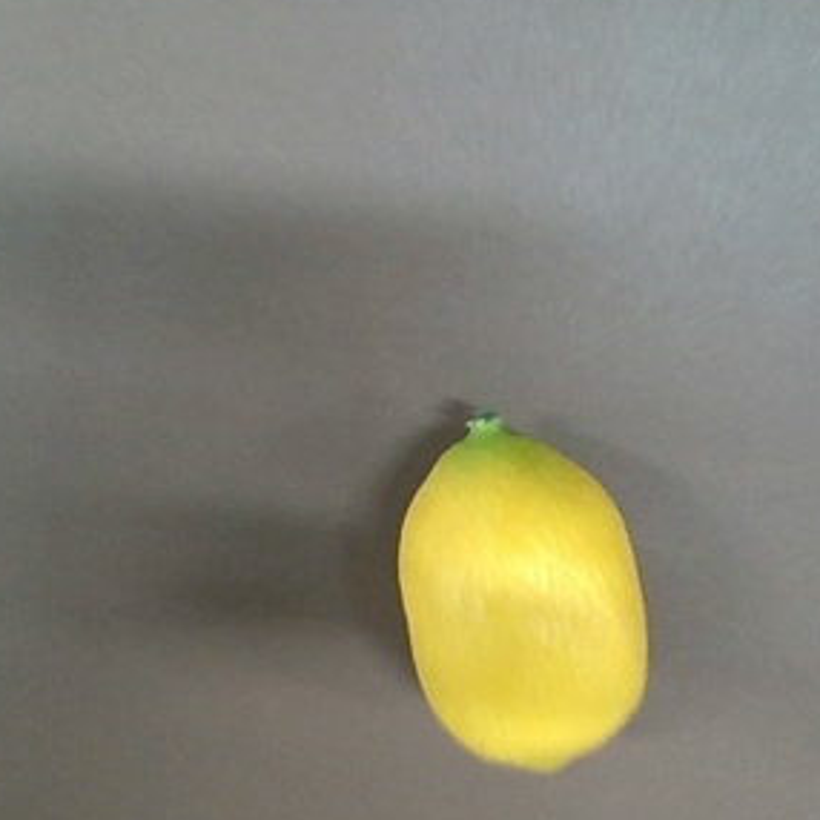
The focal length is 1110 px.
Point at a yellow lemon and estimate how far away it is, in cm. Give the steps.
Position in the image: (517, 563)
Edges: (488, 413), (555, 771)
Size in pixels = √((555 - 488)² + (771 - 413)²) = 364 px
Real size ≈ 9.4 cm
Depth = focal length × real size / size in pixels = 1110 × 9.4 / 364 = 28.7 cm
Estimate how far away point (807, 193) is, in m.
0.286
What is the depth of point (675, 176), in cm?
28.5
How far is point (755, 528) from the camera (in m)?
0.312
